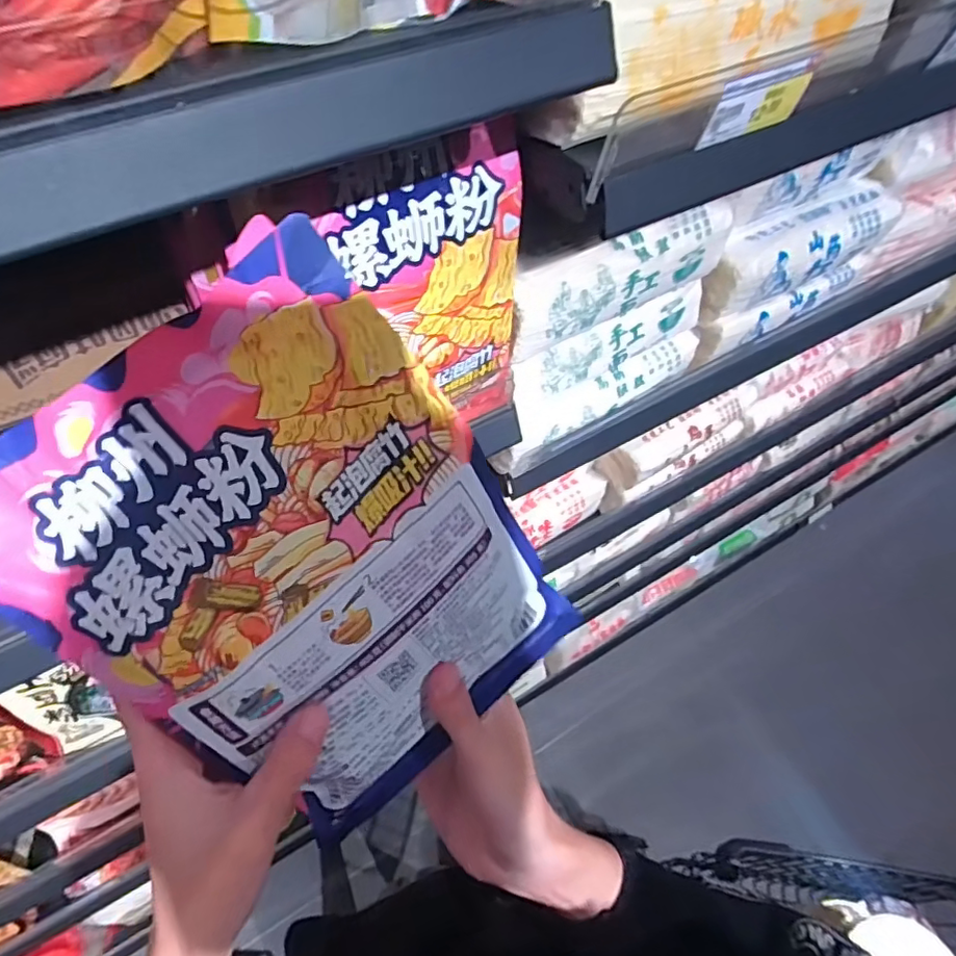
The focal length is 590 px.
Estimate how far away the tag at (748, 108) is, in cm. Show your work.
Edge pixels: (695, 147), (815, 58)
Physical size ≈ 8.6 cm
Size in the image = sqrt((815 - 695)^2 + (147 - 58)^2) = 149 px
Distance = focal length * physical size / size in the image = 590 * 8.6 / 149 = 34.1 cm
